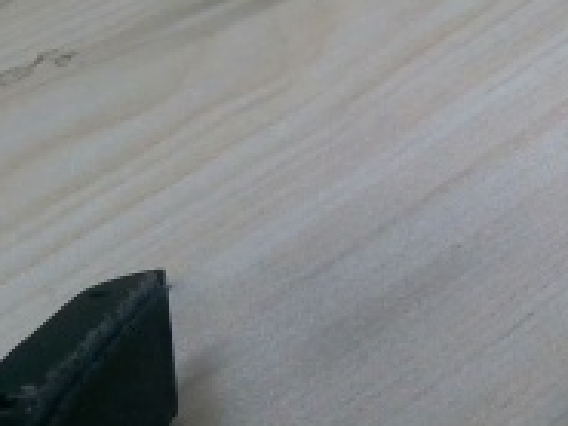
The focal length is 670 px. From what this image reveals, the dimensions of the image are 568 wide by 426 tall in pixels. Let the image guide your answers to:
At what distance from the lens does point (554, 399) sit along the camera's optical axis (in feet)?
0.32

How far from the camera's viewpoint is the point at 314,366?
106mm

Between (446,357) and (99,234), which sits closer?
(446,357)

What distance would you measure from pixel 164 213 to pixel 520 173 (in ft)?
0.22

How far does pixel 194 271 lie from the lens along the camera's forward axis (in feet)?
0.39

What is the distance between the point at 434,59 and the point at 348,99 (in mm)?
21

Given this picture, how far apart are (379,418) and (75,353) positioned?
0.05 metres

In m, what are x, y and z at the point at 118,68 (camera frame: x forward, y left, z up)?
(0.146, 0.033, 0.029)

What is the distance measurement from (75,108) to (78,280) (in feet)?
0.13

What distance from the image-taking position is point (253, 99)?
0.451 ft

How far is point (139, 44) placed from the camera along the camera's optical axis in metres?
0.15

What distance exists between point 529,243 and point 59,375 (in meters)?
0.08

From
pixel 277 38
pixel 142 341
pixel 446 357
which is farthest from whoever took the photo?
pixel 277 38

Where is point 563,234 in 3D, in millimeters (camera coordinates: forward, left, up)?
(113, -50, -4)

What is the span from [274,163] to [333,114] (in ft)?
0.05

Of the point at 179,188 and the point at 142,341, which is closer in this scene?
the point at 142,341

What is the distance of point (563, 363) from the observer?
101mm

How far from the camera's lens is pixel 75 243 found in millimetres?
124

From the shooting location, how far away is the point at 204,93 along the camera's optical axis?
5.50 inches

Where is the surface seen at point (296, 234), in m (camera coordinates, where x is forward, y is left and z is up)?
(0.119, -0.003, -0.004)

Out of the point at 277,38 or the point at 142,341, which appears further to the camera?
the point at 277,38

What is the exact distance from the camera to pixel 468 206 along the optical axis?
0.388 feet

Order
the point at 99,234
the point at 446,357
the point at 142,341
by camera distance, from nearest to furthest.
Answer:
1. the point at 142,341
2. the point at 446,357
3. the point at 99,234
